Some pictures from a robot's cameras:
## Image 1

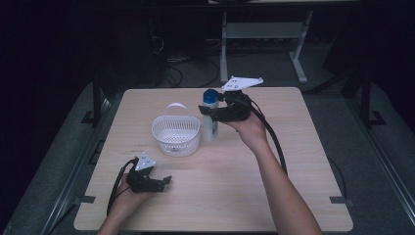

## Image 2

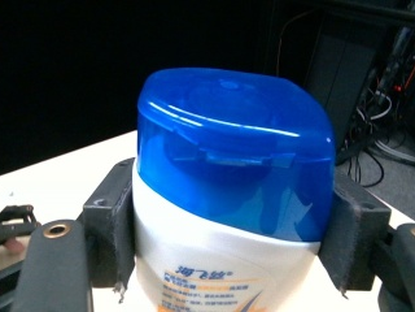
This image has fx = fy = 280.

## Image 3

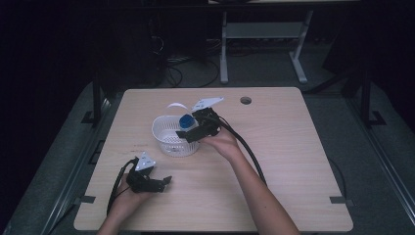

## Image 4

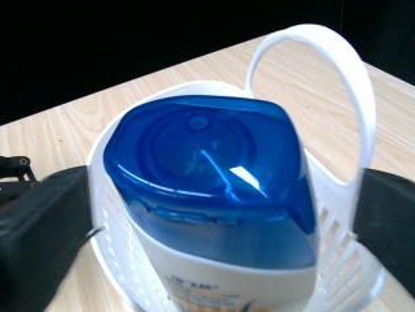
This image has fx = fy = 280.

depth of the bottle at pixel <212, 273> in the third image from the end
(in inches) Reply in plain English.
Its depth is about 2.8 inches.
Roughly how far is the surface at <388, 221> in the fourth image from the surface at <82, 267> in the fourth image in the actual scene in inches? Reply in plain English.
It comes to 8.5 inches.
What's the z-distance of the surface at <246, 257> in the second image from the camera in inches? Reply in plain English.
The depth is 2.7 inches.
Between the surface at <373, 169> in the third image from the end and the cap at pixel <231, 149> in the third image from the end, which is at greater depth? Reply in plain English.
The surface at <373, 169> in the third image from the end.
